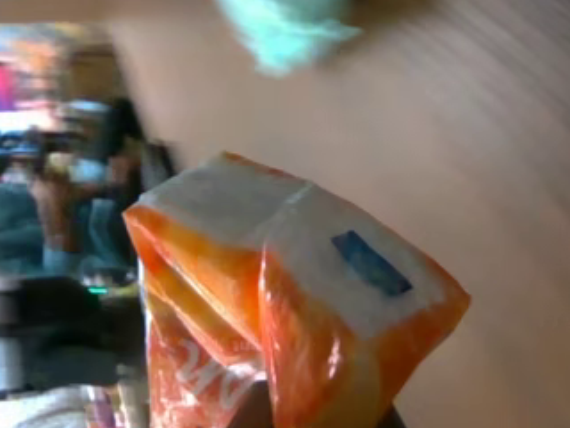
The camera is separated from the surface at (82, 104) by 236.4 cm.
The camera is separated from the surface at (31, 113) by 256.7 cm.
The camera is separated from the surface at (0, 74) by 249.6 cm.
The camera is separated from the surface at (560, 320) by 15.3 cm.
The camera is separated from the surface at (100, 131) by 207.7 cm.
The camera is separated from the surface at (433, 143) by 19.0 cm.
